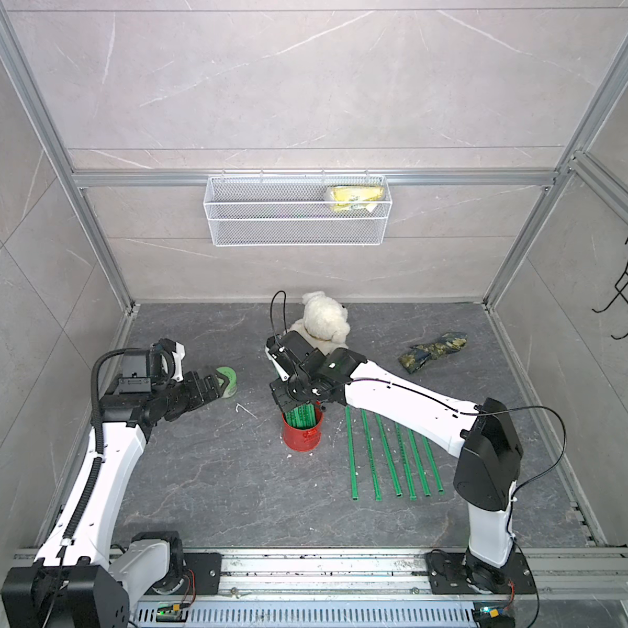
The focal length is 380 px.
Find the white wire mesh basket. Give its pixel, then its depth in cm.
(350, 210), 90.8 cm
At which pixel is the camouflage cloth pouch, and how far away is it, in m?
(412, 361), 1.067 m
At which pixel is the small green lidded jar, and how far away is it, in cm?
(228, 372), 100.2 cm
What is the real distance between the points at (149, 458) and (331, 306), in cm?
56.9
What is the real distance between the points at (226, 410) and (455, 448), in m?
0.624
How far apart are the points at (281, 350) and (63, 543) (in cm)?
37.9
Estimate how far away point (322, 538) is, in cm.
79.6
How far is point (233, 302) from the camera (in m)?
1.249
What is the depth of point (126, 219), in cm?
104.2
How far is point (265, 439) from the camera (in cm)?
93.3
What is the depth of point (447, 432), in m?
0.492
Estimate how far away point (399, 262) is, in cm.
115.4
